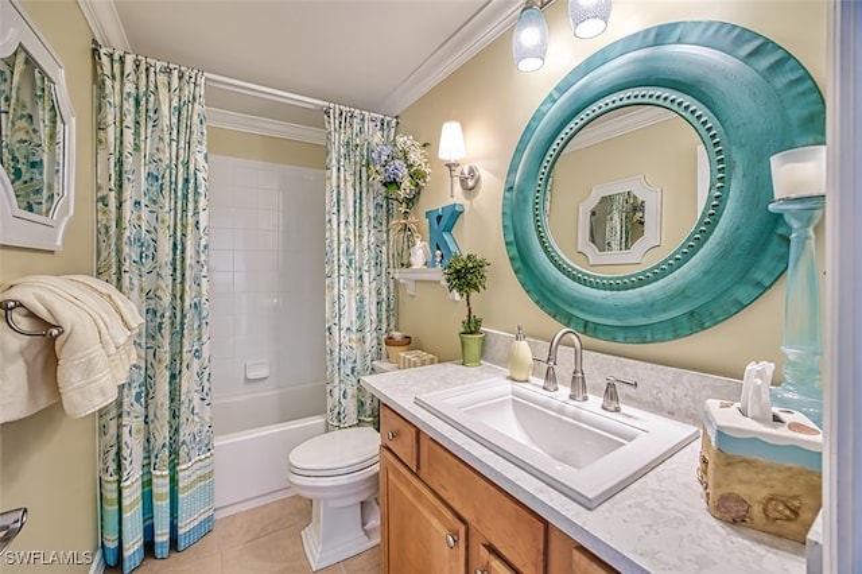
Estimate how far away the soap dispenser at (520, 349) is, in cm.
137.7
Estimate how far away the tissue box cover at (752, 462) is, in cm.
59.6
